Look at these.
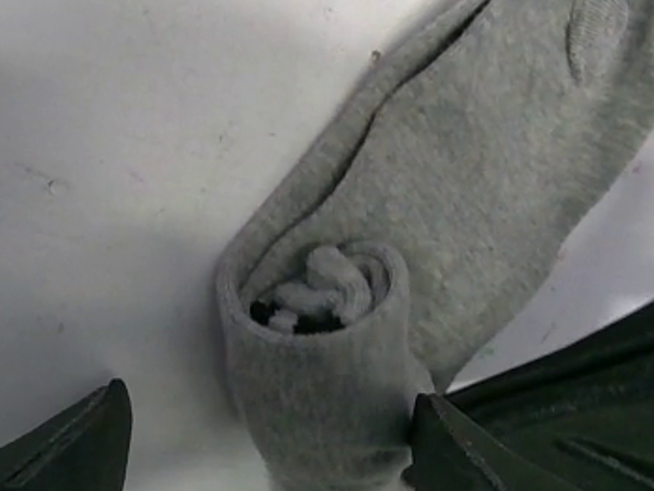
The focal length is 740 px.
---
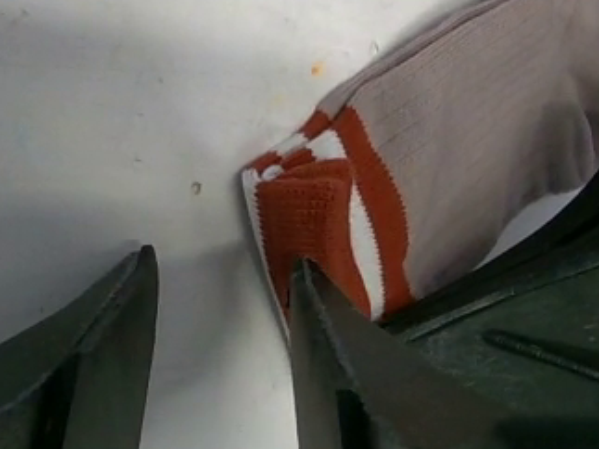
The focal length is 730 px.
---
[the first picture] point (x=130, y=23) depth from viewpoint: 0.13 metres
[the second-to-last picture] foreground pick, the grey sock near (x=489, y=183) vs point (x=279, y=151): point (x=279, y=151)
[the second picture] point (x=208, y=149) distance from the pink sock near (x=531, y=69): 0.13 metres
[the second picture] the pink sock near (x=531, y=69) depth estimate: 0.23 metres
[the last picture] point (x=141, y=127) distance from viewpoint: 0.14 metres
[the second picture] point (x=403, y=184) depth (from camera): 0.20 metres
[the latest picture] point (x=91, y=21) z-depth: 0.13 metres
